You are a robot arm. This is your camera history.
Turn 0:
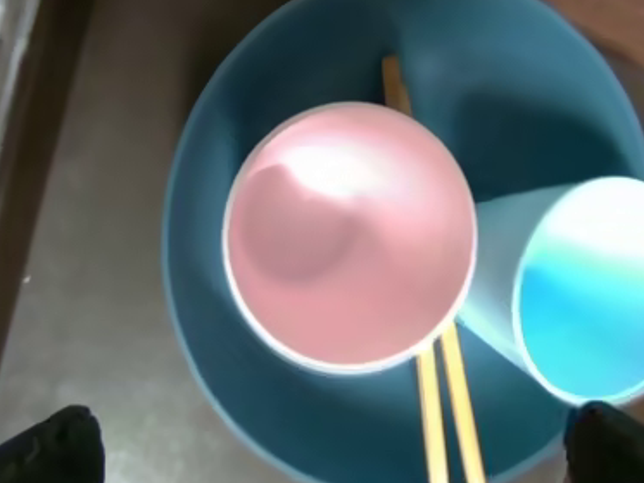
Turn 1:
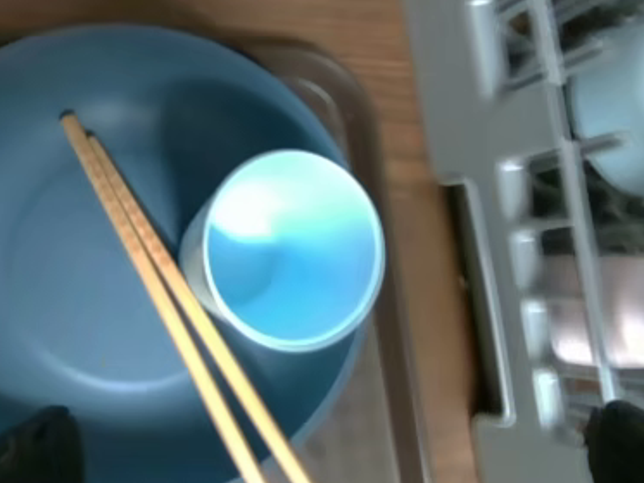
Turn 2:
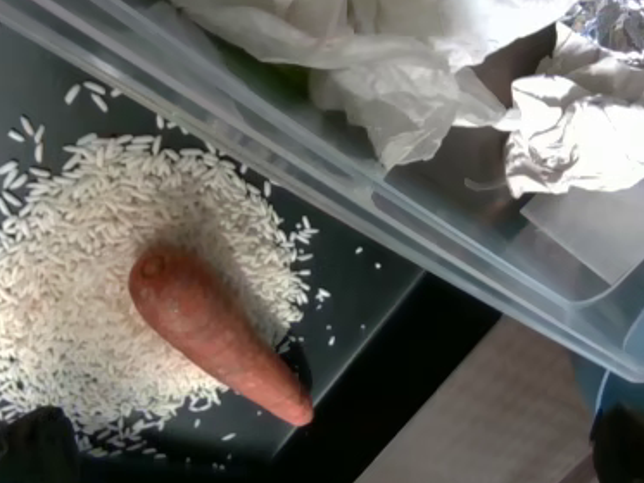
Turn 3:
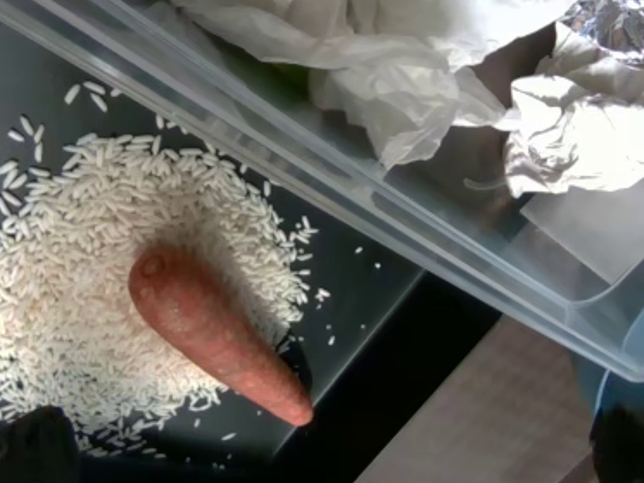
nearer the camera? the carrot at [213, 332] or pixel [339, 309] carrot at [213, 332]
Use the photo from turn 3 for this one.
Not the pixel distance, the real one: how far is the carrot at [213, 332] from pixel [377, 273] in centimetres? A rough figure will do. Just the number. 9
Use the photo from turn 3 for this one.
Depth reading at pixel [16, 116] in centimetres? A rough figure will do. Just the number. 16
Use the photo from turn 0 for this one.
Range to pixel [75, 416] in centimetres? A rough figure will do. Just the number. 9
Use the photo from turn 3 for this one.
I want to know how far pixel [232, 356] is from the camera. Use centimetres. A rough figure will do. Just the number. 20
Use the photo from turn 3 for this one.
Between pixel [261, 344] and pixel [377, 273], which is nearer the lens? pixel [261, 344]
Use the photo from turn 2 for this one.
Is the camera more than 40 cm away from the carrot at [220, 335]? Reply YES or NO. NO
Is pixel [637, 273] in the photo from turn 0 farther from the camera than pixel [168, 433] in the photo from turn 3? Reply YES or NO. NO
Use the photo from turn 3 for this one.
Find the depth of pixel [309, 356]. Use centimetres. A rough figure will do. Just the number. 26
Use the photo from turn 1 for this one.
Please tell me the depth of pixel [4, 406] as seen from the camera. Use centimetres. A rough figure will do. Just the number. 23
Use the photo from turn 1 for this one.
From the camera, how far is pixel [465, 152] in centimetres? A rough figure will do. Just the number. 34
